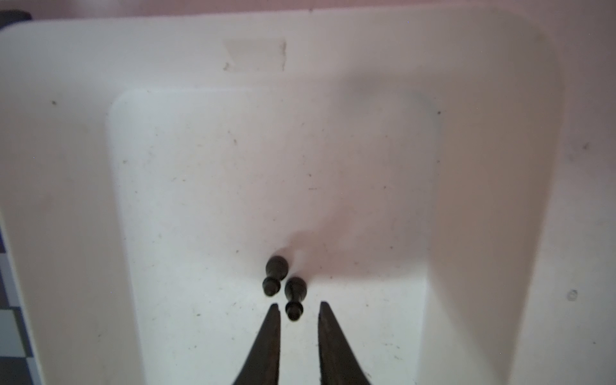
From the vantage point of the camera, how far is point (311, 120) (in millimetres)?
103

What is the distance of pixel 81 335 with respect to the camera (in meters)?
0.102

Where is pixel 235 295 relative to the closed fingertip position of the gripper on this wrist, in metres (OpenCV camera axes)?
(-0.033, 0.005, 0.027)

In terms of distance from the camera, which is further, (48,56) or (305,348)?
(305,348)

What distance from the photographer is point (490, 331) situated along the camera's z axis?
8.4 centimetres

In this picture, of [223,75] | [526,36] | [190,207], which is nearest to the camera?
[526,36]

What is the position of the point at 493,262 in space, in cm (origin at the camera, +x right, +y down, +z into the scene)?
(7.6, 2.6, 8.3)

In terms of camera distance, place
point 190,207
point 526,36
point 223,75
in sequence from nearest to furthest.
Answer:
point 526,36, point 223,75, point 190,207

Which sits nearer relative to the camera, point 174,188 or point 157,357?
point 174,188

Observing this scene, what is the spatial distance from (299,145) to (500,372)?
0.116 metres

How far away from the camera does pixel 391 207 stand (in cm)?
10.9

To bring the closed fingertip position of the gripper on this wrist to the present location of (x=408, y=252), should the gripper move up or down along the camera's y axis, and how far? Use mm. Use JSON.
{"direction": "up", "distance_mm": 21}

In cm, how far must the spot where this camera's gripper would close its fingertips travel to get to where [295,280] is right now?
2.2

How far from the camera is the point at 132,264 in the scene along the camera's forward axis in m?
0.122

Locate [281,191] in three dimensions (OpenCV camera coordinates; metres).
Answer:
(-0.008, 0.000, 0.110)

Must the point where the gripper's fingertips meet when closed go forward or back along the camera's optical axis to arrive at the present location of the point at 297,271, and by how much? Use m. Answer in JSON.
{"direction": "forward", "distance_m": 0.023}

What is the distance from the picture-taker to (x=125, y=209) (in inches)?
4.58

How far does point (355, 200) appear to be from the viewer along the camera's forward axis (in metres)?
0.109

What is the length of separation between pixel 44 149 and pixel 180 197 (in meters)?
0.052

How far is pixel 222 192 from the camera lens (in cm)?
11.2

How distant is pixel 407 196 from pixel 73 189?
15.6cm

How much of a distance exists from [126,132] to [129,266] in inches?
2.74

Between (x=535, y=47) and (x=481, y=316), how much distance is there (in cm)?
9.1

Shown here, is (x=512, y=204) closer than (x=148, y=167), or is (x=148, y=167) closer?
(x=512, y=204)

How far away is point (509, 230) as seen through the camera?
3.01 inches

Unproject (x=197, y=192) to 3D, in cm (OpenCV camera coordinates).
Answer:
(-5.2, 0.1, 11.2)

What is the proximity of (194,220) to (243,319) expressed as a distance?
6.0cm
